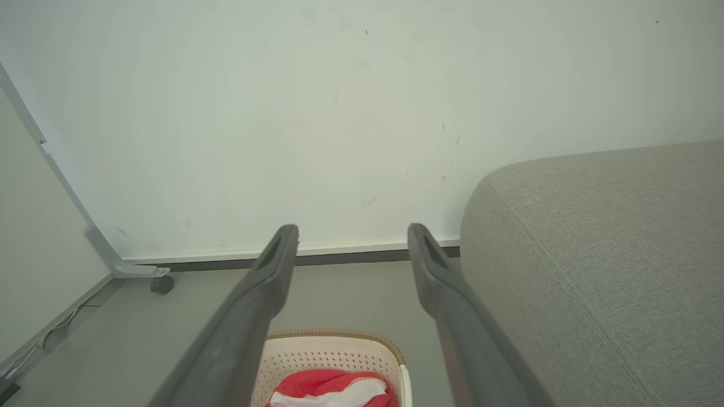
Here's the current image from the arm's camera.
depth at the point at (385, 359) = 47 centimetres.
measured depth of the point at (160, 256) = 90 centimetres.
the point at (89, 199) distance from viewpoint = 81 centimetres.
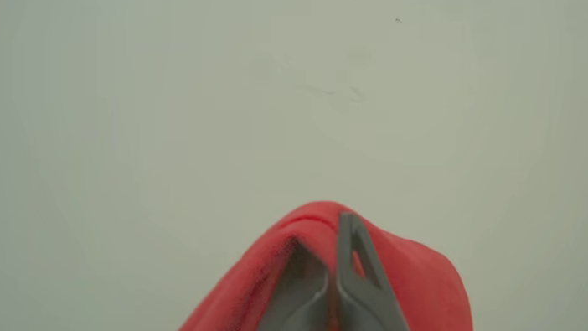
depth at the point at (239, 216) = 50 centimetres.
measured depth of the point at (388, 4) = 47 centimetres.
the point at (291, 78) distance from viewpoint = 48 centimetres.
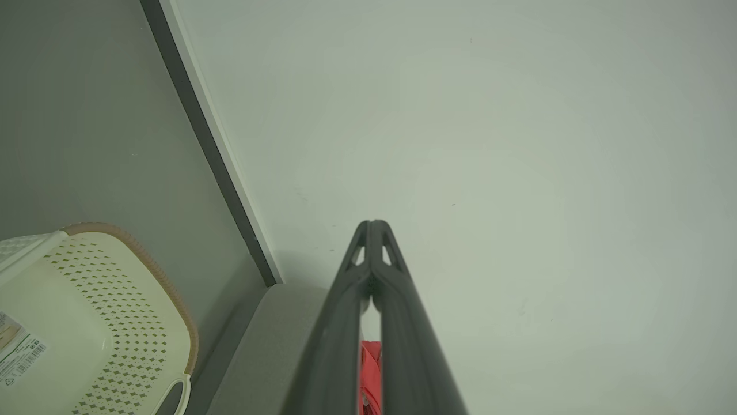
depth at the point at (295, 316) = 69 centimetres.
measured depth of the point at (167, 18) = 48 centimetres.
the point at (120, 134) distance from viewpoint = 47 centimetres.
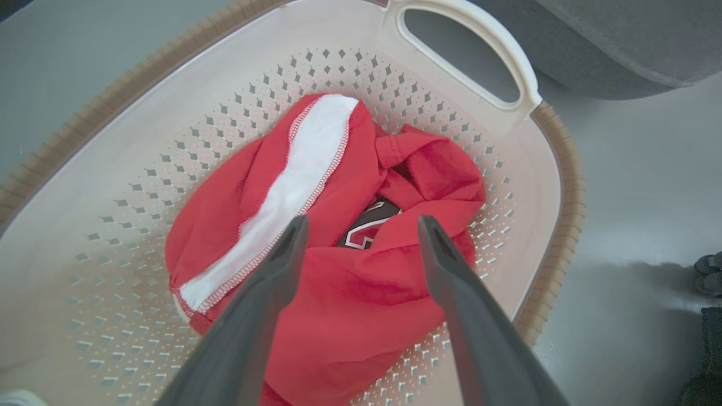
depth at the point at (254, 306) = 7 centimetres.
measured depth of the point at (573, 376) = 29 centimetres.
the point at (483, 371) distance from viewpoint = 6 centimetres.
